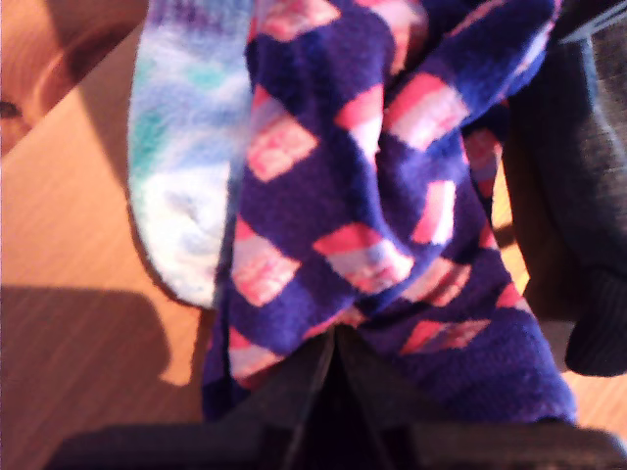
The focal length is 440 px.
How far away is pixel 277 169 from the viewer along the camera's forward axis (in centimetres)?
10.5

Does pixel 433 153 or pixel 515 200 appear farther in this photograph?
pixel 515 200

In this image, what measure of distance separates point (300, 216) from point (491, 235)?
0.06 m

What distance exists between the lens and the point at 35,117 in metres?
0.12

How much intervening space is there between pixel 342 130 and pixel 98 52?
74 millimetres

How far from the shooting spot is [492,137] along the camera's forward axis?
0.13 m

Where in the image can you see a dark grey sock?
(578, 196)

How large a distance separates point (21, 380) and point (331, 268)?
8.9cm

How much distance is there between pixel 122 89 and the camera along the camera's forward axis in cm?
12.2

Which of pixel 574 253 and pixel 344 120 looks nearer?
pixel 344 120

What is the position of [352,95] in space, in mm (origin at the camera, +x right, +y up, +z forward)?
(6, 33, 97)

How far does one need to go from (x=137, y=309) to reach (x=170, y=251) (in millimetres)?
20

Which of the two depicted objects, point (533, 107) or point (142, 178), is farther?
point (533, 107)

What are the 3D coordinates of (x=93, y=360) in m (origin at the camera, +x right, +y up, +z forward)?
(-0.063, -0.032, 0.123)

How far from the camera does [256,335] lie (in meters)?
0.11

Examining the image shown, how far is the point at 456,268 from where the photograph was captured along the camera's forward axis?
12.8 centimetres

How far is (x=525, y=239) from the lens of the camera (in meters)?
0.15

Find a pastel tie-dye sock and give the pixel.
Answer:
(187, 147)

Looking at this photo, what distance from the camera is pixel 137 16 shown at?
4.82 inches
